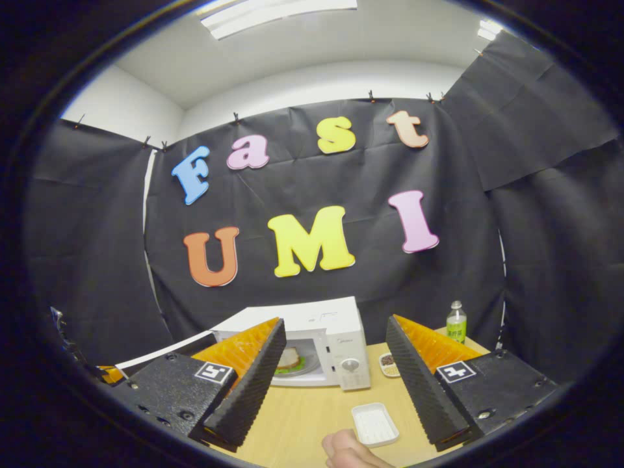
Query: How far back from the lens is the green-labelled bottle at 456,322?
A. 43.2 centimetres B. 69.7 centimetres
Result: A
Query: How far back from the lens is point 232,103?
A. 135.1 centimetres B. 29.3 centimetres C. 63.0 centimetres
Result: A
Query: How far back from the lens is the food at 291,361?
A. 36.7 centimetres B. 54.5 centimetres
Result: B
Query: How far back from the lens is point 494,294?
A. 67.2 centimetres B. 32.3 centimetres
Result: A
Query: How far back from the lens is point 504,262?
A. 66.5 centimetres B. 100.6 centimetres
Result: A
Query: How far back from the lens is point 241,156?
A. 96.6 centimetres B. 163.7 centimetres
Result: A
